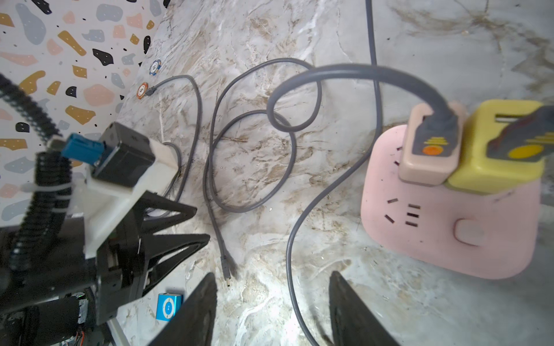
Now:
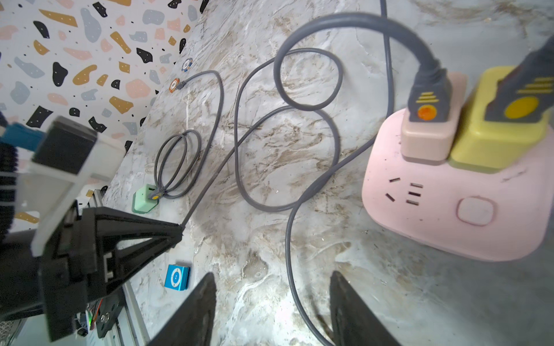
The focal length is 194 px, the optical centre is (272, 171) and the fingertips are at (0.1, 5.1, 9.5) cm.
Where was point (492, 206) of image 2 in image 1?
[486, 228]
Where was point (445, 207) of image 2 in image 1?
[443, 227]
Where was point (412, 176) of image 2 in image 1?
[409, 197]
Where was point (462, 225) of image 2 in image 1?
[459, 246]
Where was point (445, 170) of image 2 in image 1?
[440, 191]
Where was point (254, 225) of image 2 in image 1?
[249, 245]
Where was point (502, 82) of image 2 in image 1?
[509, 128]
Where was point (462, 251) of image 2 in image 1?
[461, 271]
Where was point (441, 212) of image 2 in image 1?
[439, 233]
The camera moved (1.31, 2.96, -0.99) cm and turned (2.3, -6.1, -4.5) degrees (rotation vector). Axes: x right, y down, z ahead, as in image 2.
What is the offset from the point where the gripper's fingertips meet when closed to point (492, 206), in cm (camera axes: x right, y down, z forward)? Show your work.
Match in image 1: (486, 228)
Lens distortion: small
Corrected for the turn = (486, 228) rotated by (-2.3, 6.1, 4.5) degrees = (536, 265)
Shift in y = 265 − 206 = 59 px
Pixels from centre = 265 − 171 = 94 px
Depth = (focal length × move down − pixels from centre × move ahead) / shift = (194 × 2.96 − 94 × (-0.99)) / 59 = (574.24 − (-93.06)) / 59 = 667.3 / 59 = 11.3 cm
Right of the camera = (x − centre x) × depth / focal length = (492 − 272) × 11.3 / 194 = 12.8 cm
Down from the camera = (y − centre y) × depth / focal length = (206 − 171) × 11.3 / 194 = 2.0 cm
Offset = (right, down, depth) − fingertips = (12.8, 2.0, 11.3) − (0.1, 5.1, 9.5) = (12.7, -3.1, 1.8) cm
Would closing now pinch that exact spot? no
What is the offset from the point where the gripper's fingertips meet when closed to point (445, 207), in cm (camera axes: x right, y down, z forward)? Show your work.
Match in image 1: (443, 227)
Lens distortion: small
Corrected for the turn = (443, 227) rotated by (-2.3, 6.1, 4.5) degrees = (481, 258)
Shift in y = 258 − 207 = 51 px
Pixels from centre = 258 − 171 = 87 px
Depth = (focal length × move down − pixels from centre × move ahead) / shift = (194 × 2.96 − 87 × (-0.99)) / 51 = (574.24 − (-86.13)) / 51 = 660.37 / 51 = 12.9 cm
Right of the camera ≈ 11.5 cm
Down from the camera ≈ 2.2 cm
Offset = (right, down, depth) − fingertips = (11.5, 2.2, 12.9) − (0.1, 5.1, 9.5) = (11.4, -2.9, 3.4) cm
Would closing now pinch that exact spot? no
